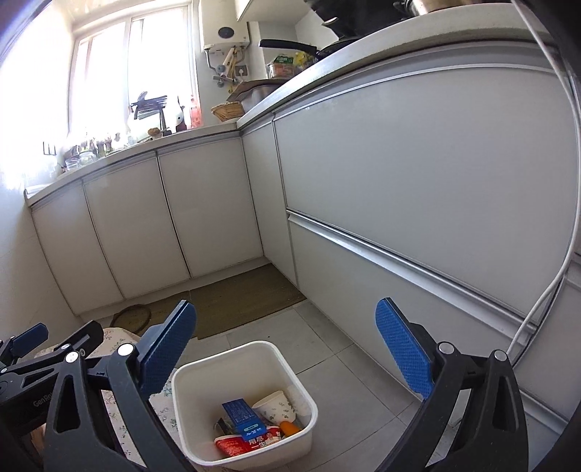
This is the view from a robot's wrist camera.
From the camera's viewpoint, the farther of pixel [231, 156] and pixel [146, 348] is pixel [231, 156].
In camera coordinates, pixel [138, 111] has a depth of 36.8 inches.
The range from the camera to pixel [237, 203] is 41.9 inches.
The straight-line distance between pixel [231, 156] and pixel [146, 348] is 40.8 inches.
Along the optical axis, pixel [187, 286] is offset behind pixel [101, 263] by 10.7 inches.
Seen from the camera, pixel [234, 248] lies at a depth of 44.6 inches.
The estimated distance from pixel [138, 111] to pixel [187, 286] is 42.1 inches.
